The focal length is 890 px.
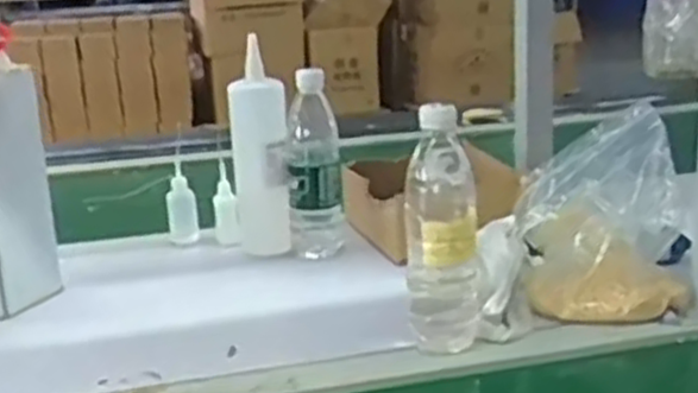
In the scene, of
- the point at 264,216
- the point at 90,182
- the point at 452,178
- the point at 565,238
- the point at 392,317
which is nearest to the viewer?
the point at 452,178

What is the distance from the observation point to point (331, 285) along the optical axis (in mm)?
1060

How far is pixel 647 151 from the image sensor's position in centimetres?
91.9

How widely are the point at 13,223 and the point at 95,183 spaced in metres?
0.57

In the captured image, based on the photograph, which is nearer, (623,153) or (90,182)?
(623,153)

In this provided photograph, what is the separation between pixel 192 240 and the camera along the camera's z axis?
1.14m

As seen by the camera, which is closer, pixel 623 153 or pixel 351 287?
pixel 623 153

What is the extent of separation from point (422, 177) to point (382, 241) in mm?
304

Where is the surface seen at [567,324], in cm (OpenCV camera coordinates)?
(21.0, 12.3, 85.9)

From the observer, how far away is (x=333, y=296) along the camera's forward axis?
1.06 metres

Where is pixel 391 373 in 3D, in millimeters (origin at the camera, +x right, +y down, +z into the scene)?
(39, 162, 817)

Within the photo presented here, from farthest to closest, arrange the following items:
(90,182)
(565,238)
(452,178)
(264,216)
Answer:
(90,182)
(264,216)
(565,238)
(452,178)

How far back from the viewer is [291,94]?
103.9 cm

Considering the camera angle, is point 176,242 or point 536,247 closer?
point 536,247

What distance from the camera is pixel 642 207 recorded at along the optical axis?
3.128 ft

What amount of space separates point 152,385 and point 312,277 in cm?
30.1

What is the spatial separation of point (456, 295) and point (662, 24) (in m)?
0.29

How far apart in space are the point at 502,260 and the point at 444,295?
0.12 metres

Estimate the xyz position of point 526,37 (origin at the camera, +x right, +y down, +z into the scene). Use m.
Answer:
(0.234, -0.210, 1.178)

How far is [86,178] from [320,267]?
2.023 ft

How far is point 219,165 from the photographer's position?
3.655 feet

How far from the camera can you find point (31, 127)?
948 mm

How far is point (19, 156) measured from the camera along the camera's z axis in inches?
36.63
